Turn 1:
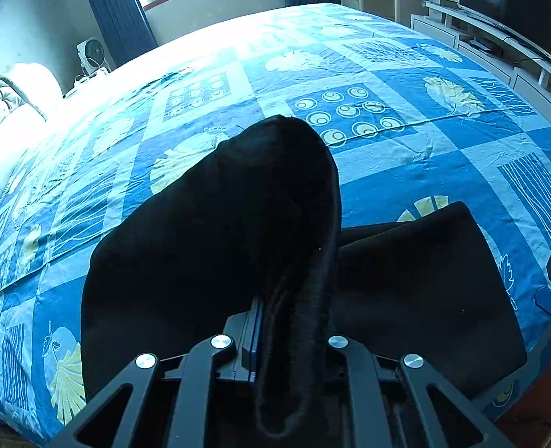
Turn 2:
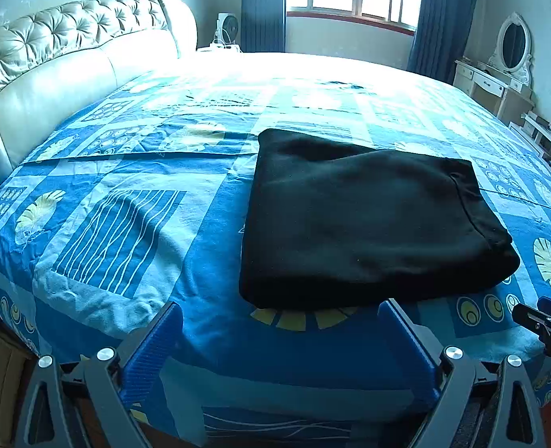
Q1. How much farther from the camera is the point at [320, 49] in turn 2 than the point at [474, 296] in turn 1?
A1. 90.6 in

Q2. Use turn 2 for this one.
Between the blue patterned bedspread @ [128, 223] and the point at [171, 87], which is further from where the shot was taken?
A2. The point at [171, 87]

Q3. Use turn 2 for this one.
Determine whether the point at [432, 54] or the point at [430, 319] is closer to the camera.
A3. The point at [430, 319]

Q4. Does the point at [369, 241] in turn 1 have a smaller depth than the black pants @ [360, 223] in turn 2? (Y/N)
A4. Y

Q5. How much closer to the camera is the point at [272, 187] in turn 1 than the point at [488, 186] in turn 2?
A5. 8.8 in

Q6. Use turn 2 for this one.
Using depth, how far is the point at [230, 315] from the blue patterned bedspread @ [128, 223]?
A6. About 7.1 in

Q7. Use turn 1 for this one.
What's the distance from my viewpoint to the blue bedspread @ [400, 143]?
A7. About 10.5 in

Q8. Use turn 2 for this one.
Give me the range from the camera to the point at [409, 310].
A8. About 7.4 in

